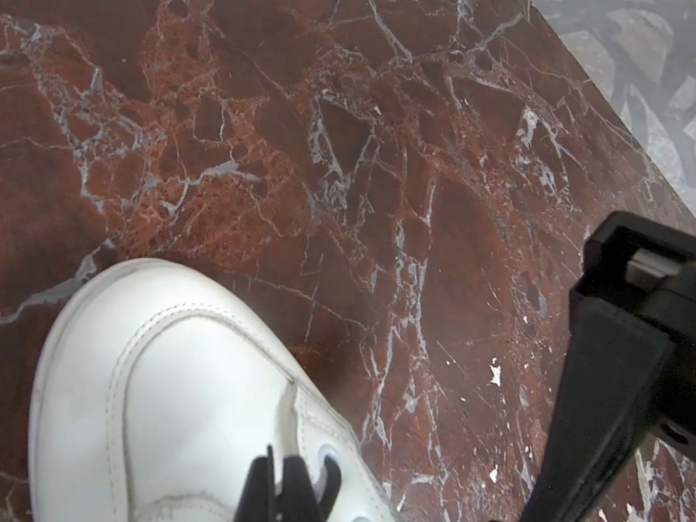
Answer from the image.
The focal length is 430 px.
Between the spot at (410,22) and the spot at (138,304), the one more in the foreground is the spot at (138,304).
The depth of the spot at (19,295) is 13.6 centimeters.
The depth at the spot at (114,385) is 10.9 centimeters.
Out of the spot at (98,358) and the spot at (425,460), closest to the camera is the spot at (98,358).
The spot at (515,474) lies at roughly 25.5 centimeters from the camera.
